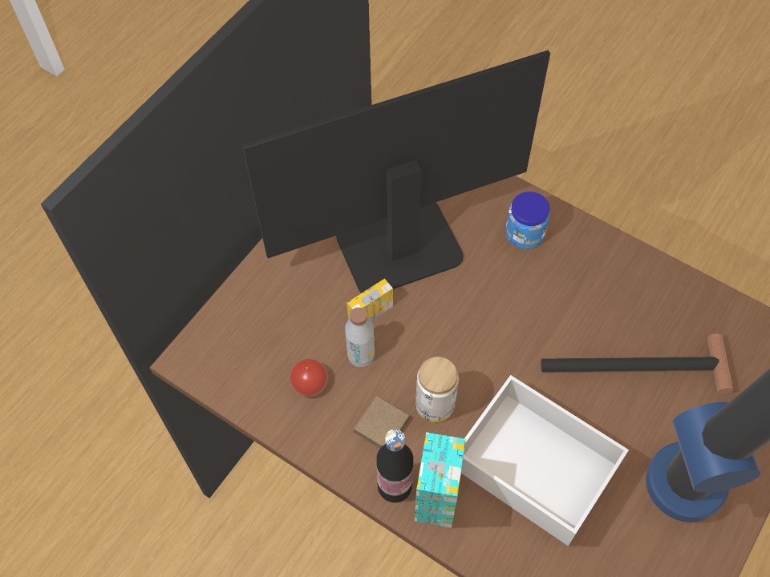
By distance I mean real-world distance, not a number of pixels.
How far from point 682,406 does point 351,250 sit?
2.264ft

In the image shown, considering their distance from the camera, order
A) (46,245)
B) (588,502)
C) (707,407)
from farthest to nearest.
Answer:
(46,245), (588,502), (707,407)

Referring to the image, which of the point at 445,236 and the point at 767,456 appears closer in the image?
the point at 767,456

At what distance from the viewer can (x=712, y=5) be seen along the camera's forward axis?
3.365m

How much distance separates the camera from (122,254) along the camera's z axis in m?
1.555

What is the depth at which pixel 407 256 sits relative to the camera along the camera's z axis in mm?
1884

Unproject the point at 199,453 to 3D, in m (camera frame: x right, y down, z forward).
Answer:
(-0.442, 0.393, 2.279)

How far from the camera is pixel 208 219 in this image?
5.727 feet

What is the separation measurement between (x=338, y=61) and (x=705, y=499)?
105.5cm

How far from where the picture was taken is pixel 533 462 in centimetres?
168.1

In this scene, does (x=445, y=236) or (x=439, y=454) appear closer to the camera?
(x=439, y=454)

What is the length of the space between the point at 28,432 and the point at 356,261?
1.240m

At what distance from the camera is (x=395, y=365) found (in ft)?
5.836

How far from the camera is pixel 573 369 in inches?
68.97

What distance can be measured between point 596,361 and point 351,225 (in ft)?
1.684

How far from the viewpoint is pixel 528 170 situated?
301.6cm

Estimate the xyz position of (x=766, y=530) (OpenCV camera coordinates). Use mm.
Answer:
(976, 621, 2448)

